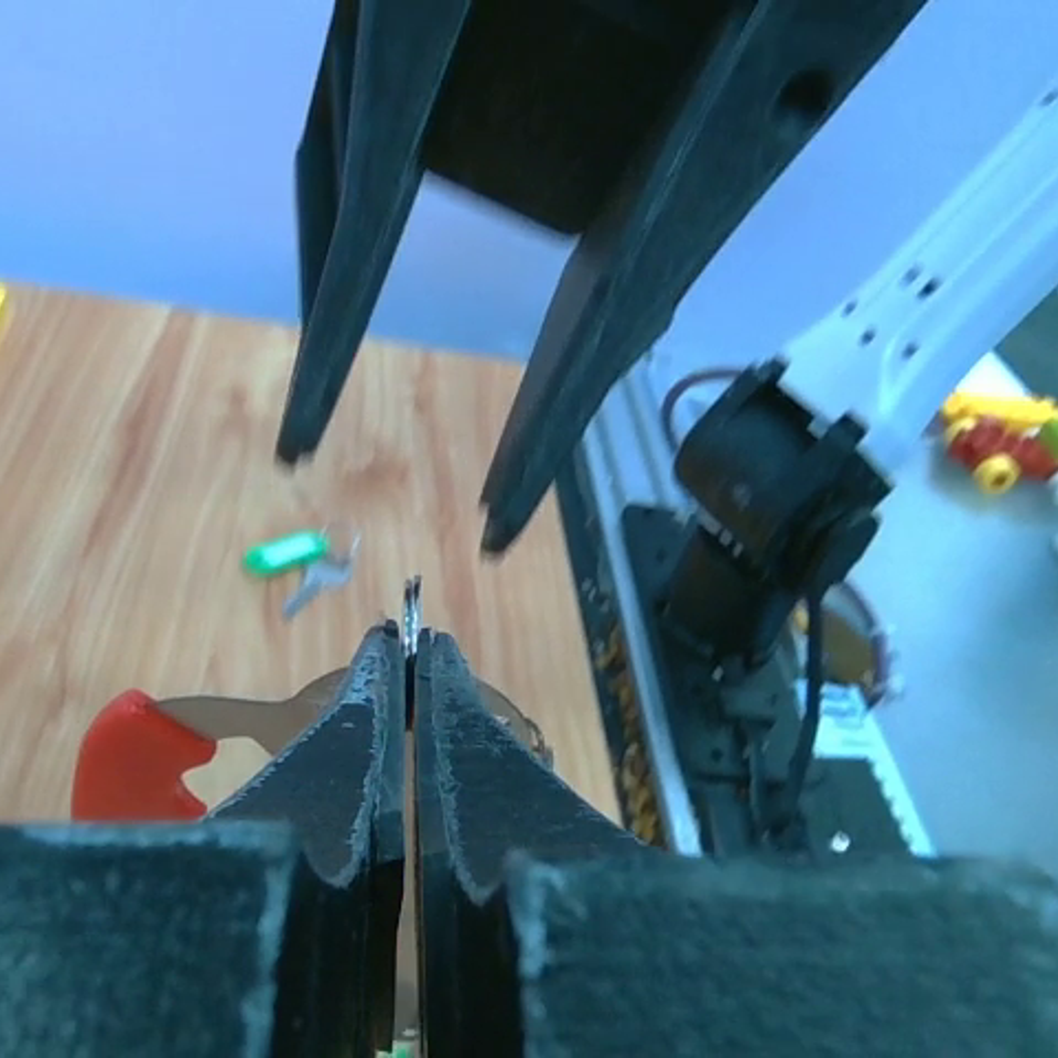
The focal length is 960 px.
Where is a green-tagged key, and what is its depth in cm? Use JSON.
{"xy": [298, 549], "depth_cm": 50.3}
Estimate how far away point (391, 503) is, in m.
0.555
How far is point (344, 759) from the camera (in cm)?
9.3
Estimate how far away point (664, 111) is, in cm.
15.9
